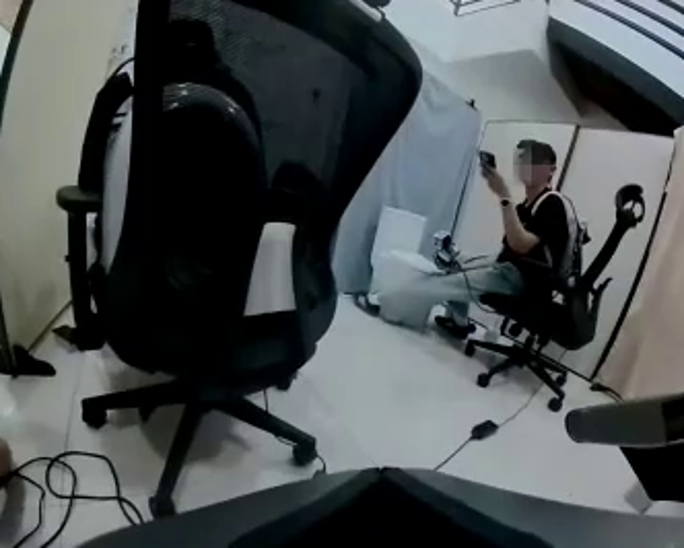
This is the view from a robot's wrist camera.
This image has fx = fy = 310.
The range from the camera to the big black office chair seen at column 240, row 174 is 0.44 m.
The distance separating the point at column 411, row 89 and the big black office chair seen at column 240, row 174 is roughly 0.36 m.
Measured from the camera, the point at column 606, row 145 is 1.69 m away.
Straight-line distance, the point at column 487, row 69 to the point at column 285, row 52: 3.01 m.
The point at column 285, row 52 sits 0.41 m from the camera.
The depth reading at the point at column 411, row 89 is 0.55 m.
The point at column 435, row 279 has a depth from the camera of 1.69 m.
